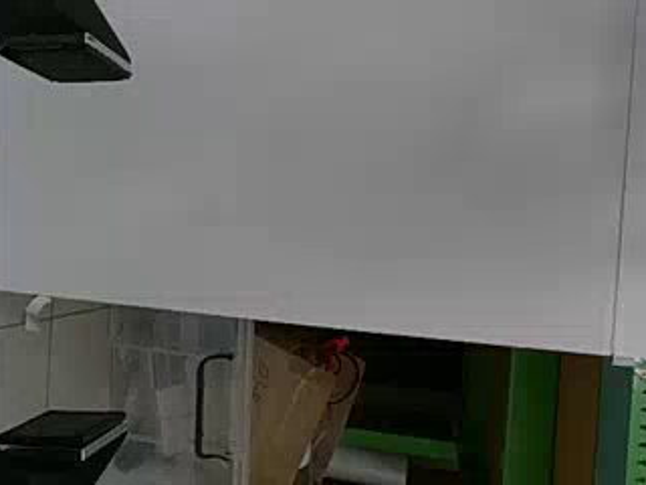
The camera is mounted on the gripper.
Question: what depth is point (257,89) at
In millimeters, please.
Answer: 507 millimeters.

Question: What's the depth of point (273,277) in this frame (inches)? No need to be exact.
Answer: 19 inches.

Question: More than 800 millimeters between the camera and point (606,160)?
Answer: No.

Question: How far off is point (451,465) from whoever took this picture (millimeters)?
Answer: 1282 millimeters.

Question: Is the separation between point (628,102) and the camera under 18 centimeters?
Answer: No.

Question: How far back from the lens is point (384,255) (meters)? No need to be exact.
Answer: 0.46 meters.

